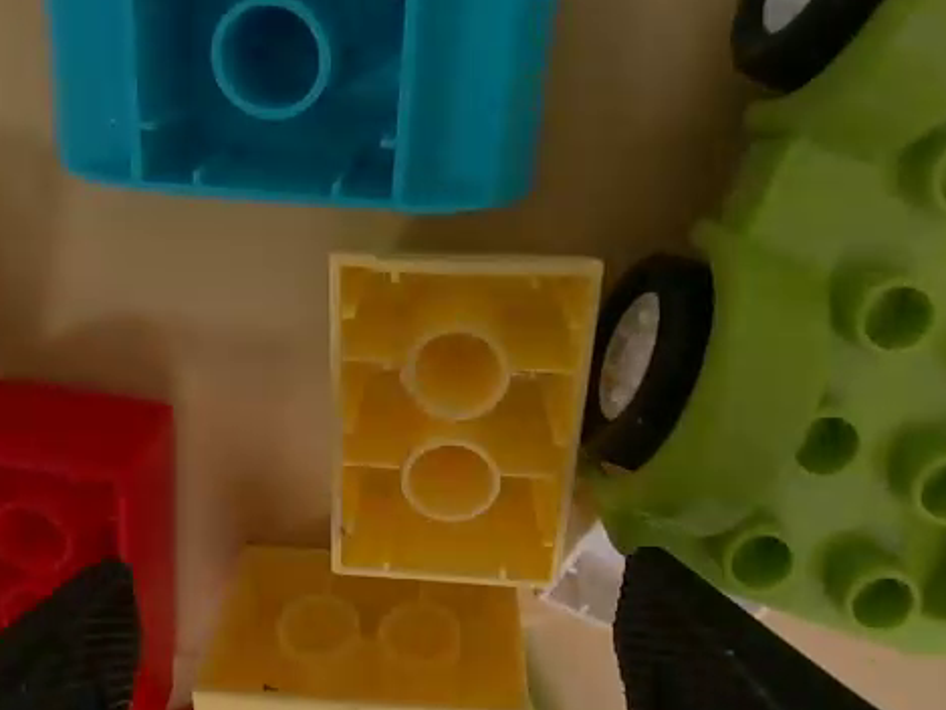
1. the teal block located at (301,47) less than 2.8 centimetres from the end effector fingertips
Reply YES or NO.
NO
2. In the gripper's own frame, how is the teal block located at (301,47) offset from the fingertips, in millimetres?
9 millimetres left, 60 millimetres up, 26 millimetres forward
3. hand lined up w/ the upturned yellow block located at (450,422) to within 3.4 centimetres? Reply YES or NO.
YES
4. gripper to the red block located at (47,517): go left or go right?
Left
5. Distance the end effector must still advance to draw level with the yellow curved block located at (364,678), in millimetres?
11 millimetres
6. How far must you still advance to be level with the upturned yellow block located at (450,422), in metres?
0.018 metres
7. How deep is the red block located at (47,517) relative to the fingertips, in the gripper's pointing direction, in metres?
0.020 metres
